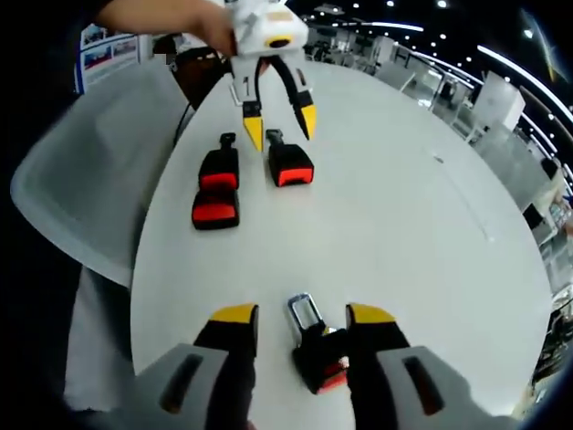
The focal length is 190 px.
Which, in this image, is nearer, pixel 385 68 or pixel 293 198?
pixel 293 198

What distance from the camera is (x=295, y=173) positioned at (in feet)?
0.766

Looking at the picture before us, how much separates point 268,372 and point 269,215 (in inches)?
6.37

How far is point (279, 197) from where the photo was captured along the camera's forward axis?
237 millimetres

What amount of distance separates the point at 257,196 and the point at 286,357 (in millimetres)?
180

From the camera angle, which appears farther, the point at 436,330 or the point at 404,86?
the point at 404,86

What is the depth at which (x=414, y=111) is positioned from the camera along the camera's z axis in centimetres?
67.8

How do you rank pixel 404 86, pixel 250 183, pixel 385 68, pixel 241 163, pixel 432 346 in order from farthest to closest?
pixel 385 68
pixel 404 86
pixel 241 163
pixel 250 183
pixel 432 346

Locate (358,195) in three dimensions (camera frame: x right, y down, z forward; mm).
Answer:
(99, -27, 253)

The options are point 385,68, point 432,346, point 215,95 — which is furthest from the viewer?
point 385,68

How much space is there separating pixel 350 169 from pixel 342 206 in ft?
0.287

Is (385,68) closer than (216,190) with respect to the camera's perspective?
No

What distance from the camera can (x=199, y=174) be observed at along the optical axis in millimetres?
209

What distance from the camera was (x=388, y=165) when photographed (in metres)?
0.314

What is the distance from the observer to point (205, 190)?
0.202 m

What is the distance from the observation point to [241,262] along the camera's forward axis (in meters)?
0.181

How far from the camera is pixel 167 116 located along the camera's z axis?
1.015ft

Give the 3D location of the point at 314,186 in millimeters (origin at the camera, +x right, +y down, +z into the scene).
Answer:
(37, -38, 255)

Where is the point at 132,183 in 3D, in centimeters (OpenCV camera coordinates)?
(-22.3, -4.6, 21.1)

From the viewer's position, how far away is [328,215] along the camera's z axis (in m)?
0.227

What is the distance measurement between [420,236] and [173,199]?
0.335 m

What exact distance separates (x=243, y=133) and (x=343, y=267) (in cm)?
28.7

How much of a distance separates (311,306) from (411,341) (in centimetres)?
12.0
